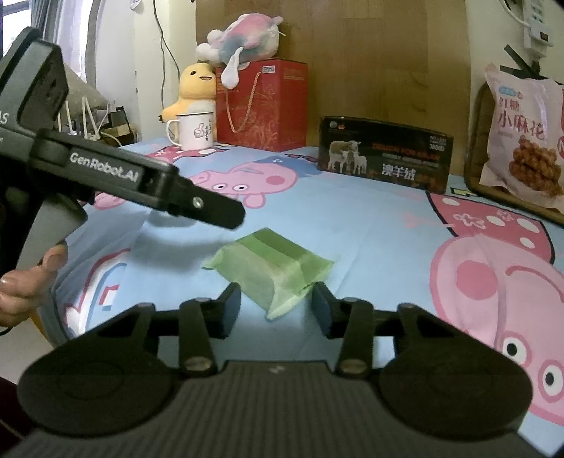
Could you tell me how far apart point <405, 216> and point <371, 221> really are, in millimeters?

Approximately 43 mm.

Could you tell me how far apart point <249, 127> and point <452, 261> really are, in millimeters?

Approximately 483 mm.

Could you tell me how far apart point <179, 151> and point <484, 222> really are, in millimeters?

Approximately 582 mm.

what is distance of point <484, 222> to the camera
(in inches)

About 9.4 in from the camera.

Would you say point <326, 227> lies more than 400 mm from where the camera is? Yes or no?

No

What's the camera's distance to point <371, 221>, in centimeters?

The camera is 24.9 cm from point <371, 221>.

